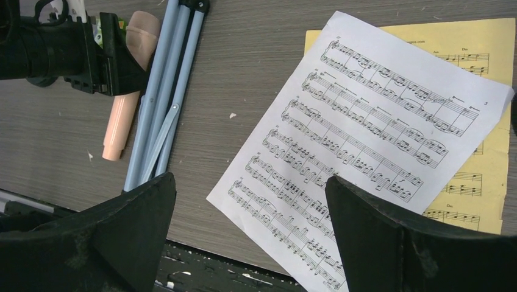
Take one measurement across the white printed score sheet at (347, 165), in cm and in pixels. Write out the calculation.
Actual size ≈ 29.5 cm
Edge pixels: (279, 264), (426, 51)
Size in the image = √((426 − 279)² + (264 − 51)²) = 259 px
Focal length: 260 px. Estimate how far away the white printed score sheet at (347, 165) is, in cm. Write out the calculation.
Distance from the camera = focal length × actual size / size in the image = 260 × 29.5 / 259 = 29.6 cm
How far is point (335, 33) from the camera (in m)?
0.322
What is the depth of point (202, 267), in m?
0.360
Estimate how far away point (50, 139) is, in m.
0.499
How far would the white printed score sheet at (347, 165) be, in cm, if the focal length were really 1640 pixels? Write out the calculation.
Distance from the camera = focal length × actual size / size in the image = 1640 × 29.5 / 259 = 186.8 cm
